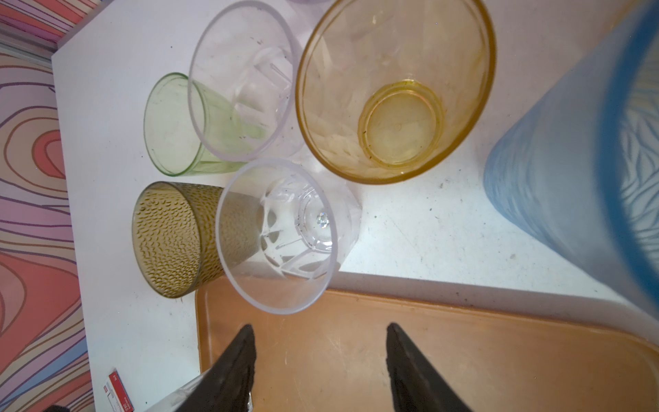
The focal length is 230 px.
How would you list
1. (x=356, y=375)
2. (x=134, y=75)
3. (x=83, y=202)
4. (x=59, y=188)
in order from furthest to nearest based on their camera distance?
1. (x=59, y=188)
2. (x=83, y=202)
3. (x=134, y=75)
4. (x=356, y=375)

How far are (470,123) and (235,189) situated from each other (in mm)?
124

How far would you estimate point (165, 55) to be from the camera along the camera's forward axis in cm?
29.5

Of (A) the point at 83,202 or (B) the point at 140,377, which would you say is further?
(A) the point at 83,202

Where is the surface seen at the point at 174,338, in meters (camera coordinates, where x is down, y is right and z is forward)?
(0.175, -0.197, 0.323)

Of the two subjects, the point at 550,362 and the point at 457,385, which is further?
the point at 457,385

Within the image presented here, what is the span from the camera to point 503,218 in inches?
6.16

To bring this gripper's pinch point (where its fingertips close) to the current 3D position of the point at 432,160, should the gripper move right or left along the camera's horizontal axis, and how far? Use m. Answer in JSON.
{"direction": "right", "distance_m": 0.048}

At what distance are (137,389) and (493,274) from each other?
0.521 metres

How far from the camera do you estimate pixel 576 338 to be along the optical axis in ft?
0.465

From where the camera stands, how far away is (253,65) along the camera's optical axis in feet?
0.565

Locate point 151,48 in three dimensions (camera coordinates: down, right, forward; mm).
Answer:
(-195, -219, 307)

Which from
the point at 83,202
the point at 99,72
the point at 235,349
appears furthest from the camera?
the point at 83,202

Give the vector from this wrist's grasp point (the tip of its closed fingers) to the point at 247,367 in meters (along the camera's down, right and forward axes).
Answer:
(0.004, -0.023, -0.012)

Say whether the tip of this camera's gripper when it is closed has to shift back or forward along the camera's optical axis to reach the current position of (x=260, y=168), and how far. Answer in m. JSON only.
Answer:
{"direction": "forward", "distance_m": 0.040}

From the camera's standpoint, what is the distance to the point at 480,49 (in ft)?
0.285

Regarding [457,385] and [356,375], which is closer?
[457,385]

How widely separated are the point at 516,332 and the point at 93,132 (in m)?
0.588

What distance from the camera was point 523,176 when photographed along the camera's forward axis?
0.078 m

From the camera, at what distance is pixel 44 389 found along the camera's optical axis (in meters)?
0.433

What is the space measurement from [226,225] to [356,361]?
160 millimetres

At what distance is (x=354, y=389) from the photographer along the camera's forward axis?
0.678 feet

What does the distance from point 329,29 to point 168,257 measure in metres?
0.179

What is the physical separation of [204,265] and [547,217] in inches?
6.45

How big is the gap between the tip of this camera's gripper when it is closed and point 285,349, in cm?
17.1

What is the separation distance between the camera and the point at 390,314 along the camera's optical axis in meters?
0.189

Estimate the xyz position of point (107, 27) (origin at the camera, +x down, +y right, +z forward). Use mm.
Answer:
(-252, -315, 349)
